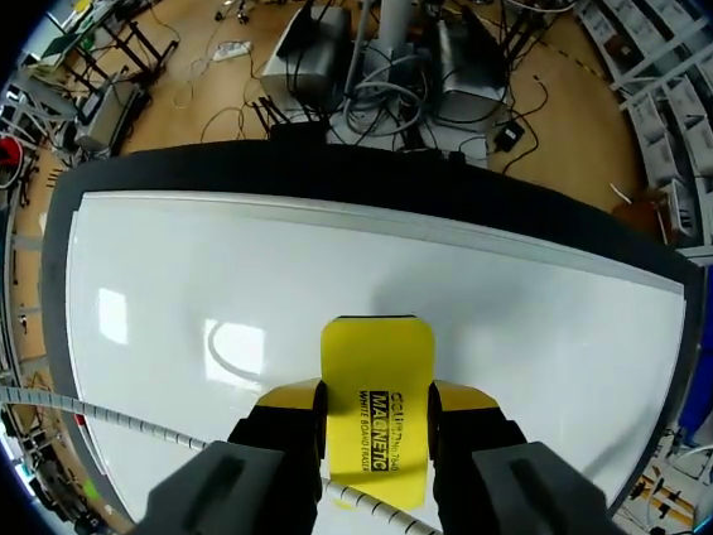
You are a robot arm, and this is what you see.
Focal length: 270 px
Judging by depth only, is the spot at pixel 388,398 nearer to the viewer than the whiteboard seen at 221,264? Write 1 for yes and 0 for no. 1
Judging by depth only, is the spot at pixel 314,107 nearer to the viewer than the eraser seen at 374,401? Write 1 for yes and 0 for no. 0
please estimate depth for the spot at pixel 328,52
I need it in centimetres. 66.6 cm
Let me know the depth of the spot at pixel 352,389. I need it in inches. 3.9 in
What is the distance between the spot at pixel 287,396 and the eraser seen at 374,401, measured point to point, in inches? 1.4 in
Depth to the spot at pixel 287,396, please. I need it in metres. 0.084 m
